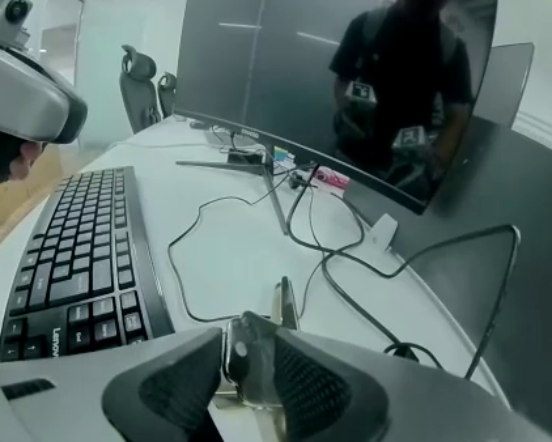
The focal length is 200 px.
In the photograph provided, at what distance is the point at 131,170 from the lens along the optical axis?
11.49 inches

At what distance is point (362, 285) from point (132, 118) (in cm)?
106.1

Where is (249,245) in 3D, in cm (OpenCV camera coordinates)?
(-3.4, 3.1, 24.9)

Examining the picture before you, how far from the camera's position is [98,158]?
0.351m

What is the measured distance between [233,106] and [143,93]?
0.856 metres

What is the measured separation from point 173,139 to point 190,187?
43.6 cm

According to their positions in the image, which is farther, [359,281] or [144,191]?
[144,191]

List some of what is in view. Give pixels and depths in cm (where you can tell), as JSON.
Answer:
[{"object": "desk", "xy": [221, 246], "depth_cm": 23.2}, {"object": "metal clip", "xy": [283, 300]}]

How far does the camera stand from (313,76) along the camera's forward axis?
259 millimetres

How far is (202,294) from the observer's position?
16.6 cm

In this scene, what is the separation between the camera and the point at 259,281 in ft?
0.665

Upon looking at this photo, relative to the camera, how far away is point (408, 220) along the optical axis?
0.984ft

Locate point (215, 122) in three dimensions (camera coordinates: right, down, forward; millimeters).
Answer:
(-130, -222, 402)

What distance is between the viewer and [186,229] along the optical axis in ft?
0.779

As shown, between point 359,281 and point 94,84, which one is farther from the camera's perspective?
point 94,84

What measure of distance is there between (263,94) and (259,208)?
20.1cm

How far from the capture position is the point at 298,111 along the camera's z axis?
292mm

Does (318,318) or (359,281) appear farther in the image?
(359,281)
